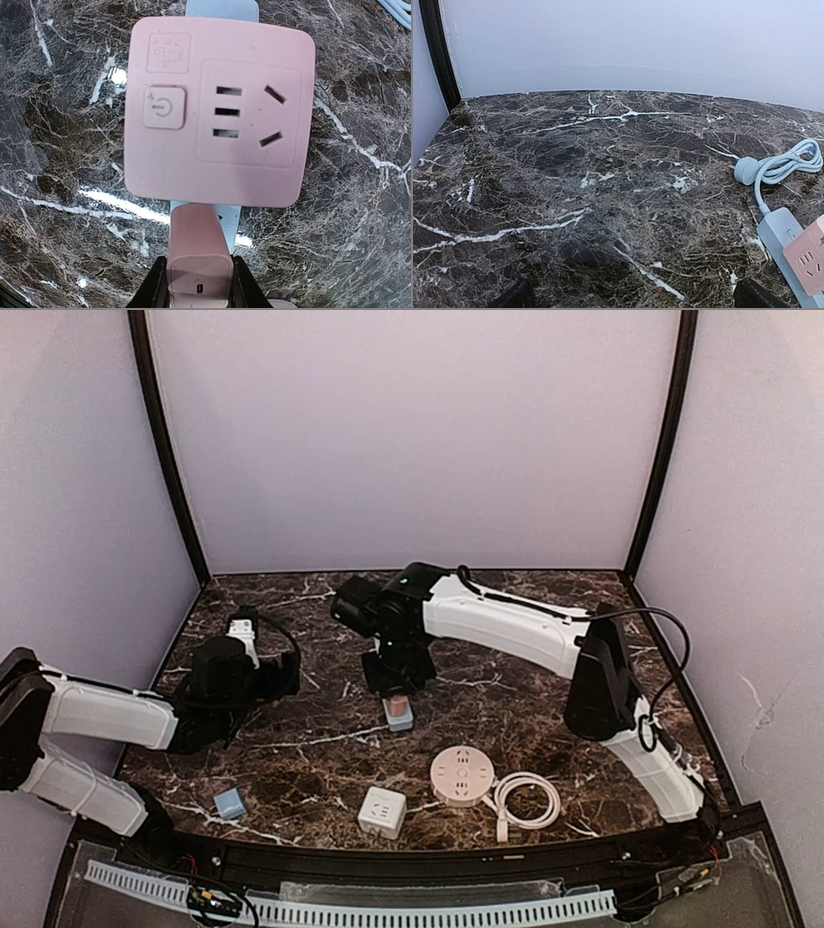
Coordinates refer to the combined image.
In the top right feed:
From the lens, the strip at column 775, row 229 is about 216 millimetres away.
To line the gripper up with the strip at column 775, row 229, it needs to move 147 millimetres right.
